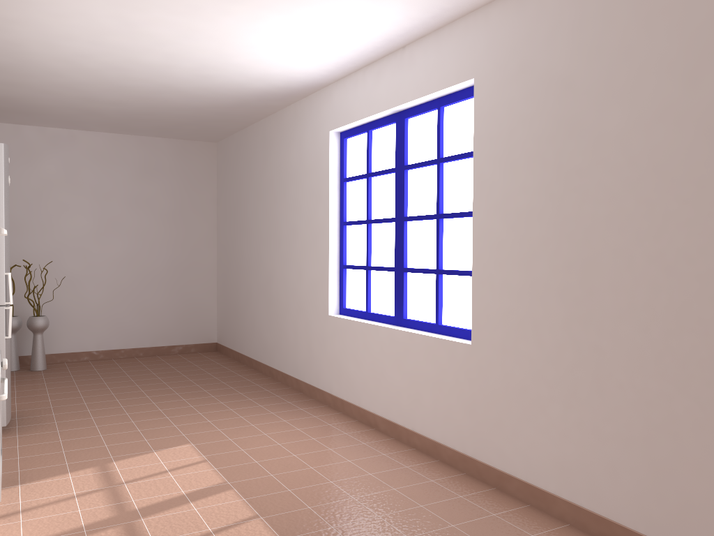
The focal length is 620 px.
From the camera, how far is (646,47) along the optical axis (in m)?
2.42

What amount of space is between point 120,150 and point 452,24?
4.65 m

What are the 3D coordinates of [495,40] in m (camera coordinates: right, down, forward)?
(0.71, -1.16, 3.16)

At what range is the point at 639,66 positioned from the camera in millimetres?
2447

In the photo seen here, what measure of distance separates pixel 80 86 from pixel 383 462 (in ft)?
12.1

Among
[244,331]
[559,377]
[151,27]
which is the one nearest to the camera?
[559,377]

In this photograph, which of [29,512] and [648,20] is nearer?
[648,20]

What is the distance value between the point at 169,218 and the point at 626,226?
224 inches

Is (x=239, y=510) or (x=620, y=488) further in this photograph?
(x=239, y=510)

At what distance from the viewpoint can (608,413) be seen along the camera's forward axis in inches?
102

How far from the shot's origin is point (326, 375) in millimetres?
4887

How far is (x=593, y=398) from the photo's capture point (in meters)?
2.65

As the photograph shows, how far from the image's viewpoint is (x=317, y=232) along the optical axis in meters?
5.01

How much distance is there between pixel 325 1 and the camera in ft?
10.5

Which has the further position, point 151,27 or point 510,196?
point 151,27

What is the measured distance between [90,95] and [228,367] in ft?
9.54

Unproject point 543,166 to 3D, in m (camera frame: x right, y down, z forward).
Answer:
(0.87, -0.47, 2.89)

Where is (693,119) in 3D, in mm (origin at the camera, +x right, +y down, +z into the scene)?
(1227, -540, 2255)

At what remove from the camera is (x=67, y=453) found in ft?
12.0

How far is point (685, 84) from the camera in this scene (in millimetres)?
2279

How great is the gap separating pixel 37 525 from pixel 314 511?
1218mm

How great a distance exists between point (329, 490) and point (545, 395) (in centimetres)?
117

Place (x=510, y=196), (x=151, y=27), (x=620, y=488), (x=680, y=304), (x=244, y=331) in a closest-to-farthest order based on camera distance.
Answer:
(x=680, y=304)
(x=620, y=488)
(x=510, y=196)
(x=151, y=27)
(x=244, y=331)
